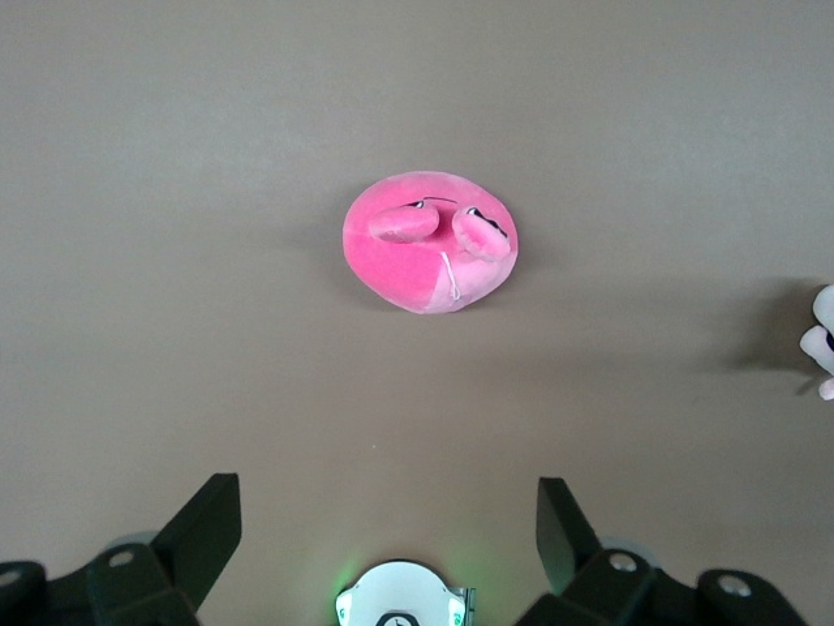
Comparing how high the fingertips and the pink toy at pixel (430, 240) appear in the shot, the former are lower.
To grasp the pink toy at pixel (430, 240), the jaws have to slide right.
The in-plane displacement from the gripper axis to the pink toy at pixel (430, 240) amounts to 1.9 centimeters right and 10.7 centimeters up.
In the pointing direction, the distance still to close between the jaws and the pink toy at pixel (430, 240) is 31.6 centimeters.
